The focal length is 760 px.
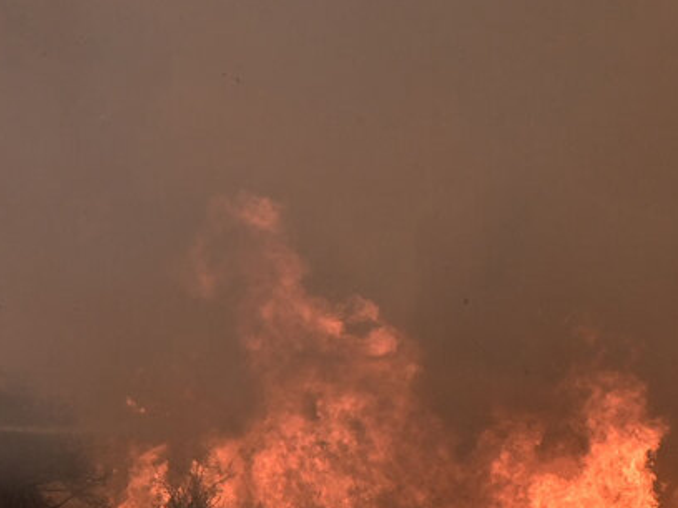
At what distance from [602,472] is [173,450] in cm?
1047

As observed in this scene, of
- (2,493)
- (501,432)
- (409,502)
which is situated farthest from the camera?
(501,432)

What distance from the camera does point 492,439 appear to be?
20.6 metres

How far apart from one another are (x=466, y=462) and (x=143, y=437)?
26.9 feet

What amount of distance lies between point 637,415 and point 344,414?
7654mm

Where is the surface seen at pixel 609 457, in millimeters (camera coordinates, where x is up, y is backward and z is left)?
(-5177, -19149, -6741)

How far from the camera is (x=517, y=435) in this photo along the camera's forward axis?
2047 cm

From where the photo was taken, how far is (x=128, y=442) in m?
17.5

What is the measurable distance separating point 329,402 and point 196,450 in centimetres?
383

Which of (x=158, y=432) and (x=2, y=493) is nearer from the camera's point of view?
(x=2, y=493)

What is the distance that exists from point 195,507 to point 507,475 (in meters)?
8.48

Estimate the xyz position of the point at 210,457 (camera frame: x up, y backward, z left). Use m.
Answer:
(-4.77, -17.48, 2.99)

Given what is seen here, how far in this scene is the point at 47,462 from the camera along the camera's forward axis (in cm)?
1573

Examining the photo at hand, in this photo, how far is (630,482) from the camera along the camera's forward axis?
62.1ft

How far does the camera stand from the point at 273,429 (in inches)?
758

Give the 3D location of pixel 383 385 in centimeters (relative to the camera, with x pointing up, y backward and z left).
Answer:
(-367, -2061, -117)

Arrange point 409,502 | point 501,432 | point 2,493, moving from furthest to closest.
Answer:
1. point 501,432
2. point 409,502
3. point 2,493

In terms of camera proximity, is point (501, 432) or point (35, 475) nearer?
point (35, 475)

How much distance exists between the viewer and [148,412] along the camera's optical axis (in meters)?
20.5

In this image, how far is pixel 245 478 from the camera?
54.4ft

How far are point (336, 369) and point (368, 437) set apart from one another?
2.69m

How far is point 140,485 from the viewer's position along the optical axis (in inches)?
596
